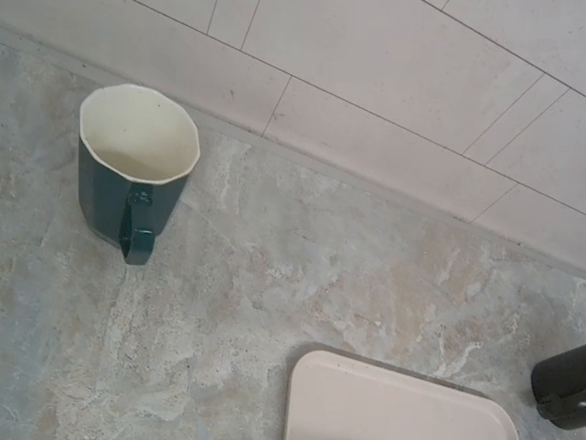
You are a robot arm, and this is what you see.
The dark teal mug @ [137, 152] won't move. To reach it, does the handle @ [137, 235] go up or down in the image?
up

which way would the dark teal mug @ [137, 152] have to go, left or right, to be in the middle of the frame horizontally?
right

